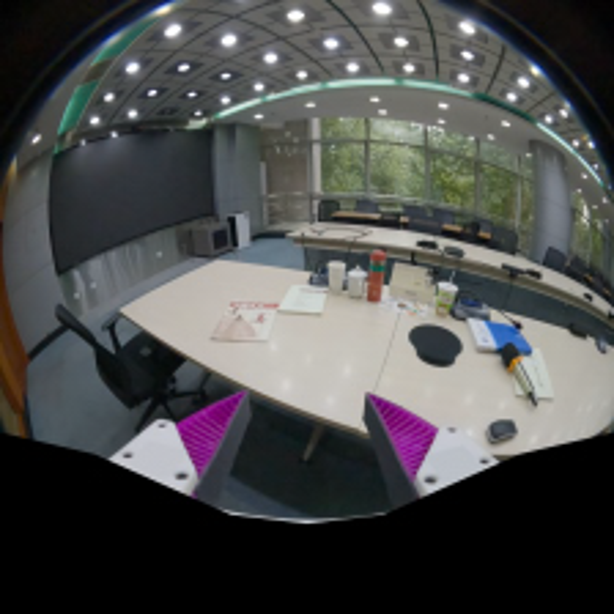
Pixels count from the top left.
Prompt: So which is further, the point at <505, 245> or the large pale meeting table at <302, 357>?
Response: The point at <505, 245>.

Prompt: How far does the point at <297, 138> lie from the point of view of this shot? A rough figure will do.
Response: 475 centimetres.

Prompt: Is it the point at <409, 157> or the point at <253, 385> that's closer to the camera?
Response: The point at <253, 385>.

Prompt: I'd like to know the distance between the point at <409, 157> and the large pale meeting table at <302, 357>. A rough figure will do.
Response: 547 centimetres.

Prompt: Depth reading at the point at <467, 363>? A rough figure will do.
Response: 64 centimetres.

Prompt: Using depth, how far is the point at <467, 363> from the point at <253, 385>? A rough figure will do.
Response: 67 centimetres.

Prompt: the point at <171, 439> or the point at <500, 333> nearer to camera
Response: The point at <171, 439>.

